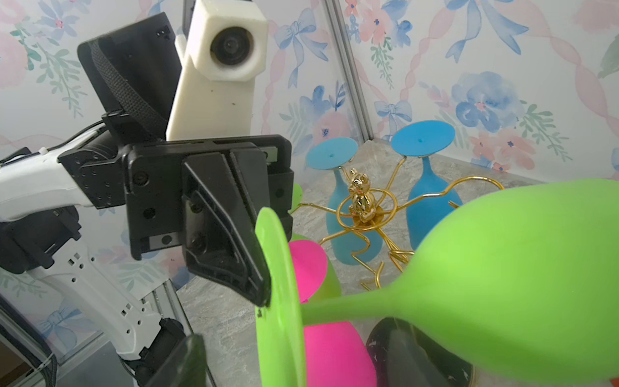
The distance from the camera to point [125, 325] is 50.6 cm.
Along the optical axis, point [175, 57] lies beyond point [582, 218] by 9.1 cm.
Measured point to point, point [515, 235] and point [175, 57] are 21.9 cm apart.
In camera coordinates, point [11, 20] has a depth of 54.5 cm.
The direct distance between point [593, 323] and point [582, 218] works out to 3.4 cm.
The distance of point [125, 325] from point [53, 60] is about 47.5 cm.
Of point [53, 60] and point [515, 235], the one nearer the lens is point [515, 235].
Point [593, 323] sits 12.1 cm from the camera.
